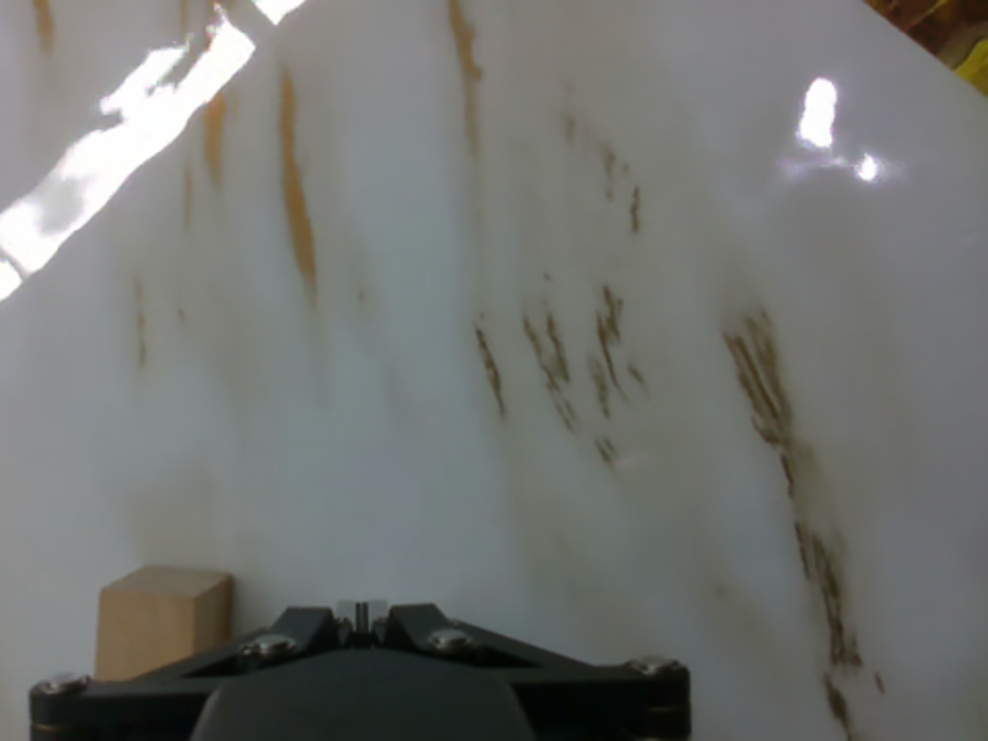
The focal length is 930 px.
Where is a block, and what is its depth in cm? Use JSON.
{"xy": [167, 606], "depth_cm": 26.6}
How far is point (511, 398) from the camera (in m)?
0.281
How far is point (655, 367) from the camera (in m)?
0.274
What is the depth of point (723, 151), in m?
0.273
